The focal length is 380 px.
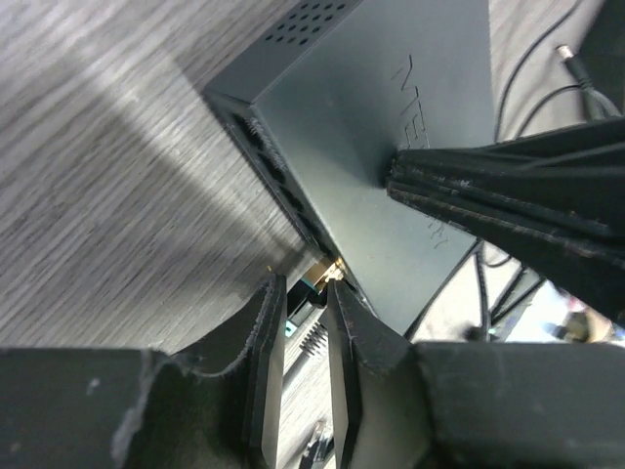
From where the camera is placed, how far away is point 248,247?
0.458 feet

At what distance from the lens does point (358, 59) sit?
0.104 meters

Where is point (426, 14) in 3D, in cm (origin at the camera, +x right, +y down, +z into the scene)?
(3.4, -6.7, 11.5)

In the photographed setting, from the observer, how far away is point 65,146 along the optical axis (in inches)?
3.47

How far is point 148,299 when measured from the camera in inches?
4.73

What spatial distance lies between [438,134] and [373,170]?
3.8 cm

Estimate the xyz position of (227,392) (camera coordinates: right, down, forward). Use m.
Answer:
(-0.010, 0.019, 0.046)

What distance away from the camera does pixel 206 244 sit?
0.127 m

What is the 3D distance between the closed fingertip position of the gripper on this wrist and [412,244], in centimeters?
5.2

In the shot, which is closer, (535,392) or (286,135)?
(535,392)

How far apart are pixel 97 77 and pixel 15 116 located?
0.061 feet

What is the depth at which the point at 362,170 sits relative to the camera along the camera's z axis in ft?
0.408

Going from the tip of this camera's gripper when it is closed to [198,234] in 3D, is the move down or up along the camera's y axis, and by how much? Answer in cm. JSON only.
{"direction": "up", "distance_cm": 1.9}

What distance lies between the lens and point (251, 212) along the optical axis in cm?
13.4

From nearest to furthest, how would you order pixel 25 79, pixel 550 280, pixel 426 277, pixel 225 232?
1. pixel 25 79
2. pixel 550 280
3. pixel 225 232
4. pixel 426 277

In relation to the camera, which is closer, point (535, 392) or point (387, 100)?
point (535, 392)

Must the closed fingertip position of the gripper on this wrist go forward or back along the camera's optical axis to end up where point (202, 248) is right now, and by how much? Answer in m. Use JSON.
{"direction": "back", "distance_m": 0.023}

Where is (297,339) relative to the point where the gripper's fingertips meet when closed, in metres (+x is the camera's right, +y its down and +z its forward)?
(-0.004, 0.031, 0.035)

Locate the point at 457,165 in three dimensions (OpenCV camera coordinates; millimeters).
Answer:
(42, -21, 112)

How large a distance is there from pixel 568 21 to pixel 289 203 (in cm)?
24.2

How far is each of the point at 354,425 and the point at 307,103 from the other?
0.075 metres

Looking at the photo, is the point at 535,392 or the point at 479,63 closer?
the point at 535,392

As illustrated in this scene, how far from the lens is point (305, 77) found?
9.5cm

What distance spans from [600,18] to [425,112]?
0.239m

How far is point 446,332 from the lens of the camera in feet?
1.112

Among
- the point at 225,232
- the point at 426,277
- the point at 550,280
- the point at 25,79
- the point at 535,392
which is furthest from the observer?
the point at 426,277

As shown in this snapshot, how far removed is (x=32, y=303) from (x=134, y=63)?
0.216 ft
